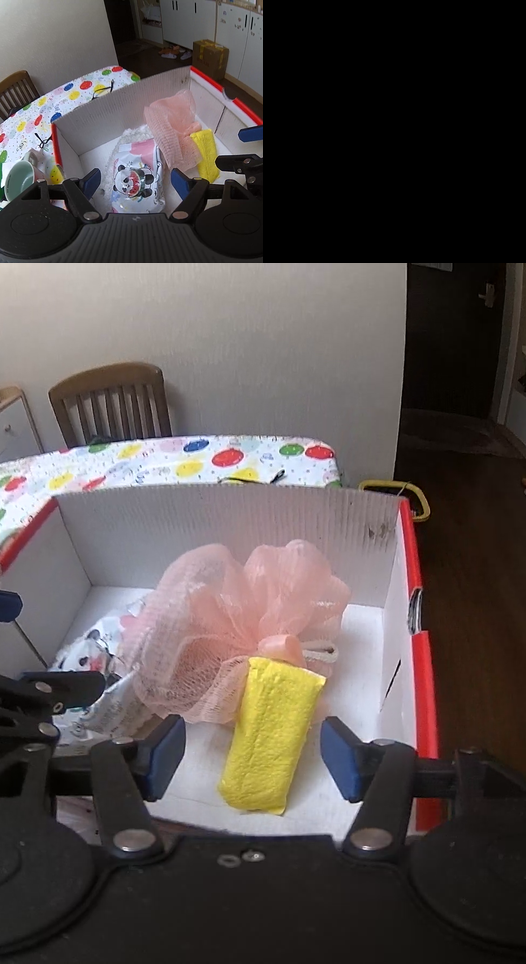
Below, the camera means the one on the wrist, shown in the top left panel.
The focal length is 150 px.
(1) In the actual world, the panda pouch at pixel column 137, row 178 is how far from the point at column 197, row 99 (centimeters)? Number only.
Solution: 19.8
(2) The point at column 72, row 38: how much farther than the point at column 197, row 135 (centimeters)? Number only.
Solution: 70.0
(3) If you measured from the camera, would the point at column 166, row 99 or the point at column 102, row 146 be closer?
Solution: point at column 166, row 99
